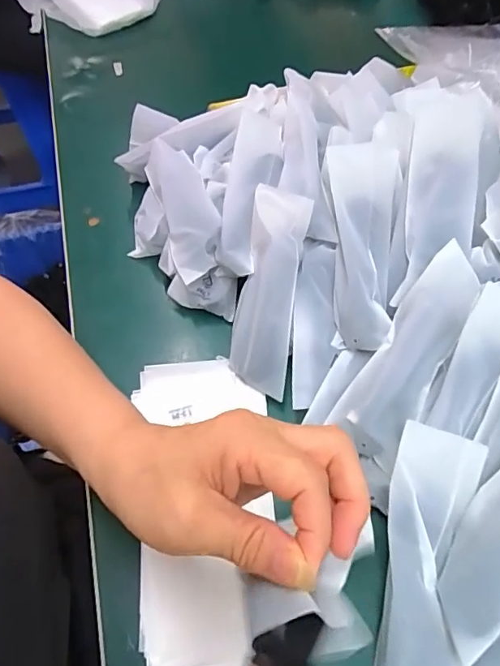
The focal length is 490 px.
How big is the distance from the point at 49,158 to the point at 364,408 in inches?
45.61

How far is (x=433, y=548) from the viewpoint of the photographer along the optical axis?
0.285 metres

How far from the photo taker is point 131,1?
0.661 meters

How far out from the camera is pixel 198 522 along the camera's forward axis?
0.209 metres

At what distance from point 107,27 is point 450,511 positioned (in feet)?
2.301

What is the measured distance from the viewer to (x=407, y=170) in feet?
1.175

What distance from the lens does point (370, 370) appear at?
0.340 meters

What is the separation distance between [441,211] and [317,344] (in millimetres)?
130

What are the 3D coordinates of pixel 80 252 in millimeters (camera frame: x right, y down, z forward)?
(-160, -77, 472)

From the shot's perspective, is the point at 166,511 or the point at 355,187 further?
the point at 355,187

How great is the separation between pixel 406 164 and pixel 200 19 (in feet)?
1.714

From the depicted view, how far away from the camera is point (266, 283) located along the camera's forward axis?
1.203 ft

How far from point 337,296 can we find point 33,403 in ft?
0.708

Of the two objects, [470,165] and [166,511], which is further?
[470,165]

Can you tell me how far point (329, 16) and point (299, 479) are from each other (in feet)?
2.413

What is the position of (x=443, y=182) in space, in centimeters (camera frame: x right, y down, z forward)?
(13.8, -10.7, 33.8)

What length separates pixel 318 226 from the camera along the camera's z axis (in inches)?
14.71

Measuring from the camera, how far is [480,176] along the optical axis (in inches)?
13.01

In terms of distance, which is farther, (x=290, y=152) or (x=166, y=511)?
(x=290, y=152)

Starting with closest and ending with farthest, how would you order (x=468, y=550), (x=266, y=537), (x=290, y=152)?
(x=266, y=537) < (x=468, y=550) < (x=290, y=152)

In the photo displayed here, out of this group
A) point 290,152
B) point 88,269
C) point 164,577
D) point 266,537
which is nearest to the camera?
point 266,537

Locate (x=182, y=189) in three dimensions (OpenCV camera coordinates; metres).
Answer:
(-0.061, -0.131, 0.442)

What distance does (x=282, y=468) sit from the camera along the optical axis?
20.8 centimetres
